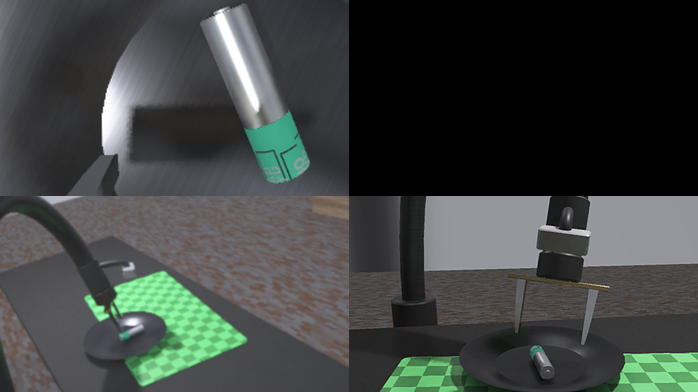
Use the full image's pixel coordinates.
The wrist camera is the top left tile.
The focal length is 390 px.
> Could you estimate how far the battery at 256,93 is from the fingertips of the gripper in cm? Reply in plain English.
About 2.6 centimeters from the battery at 256,93.
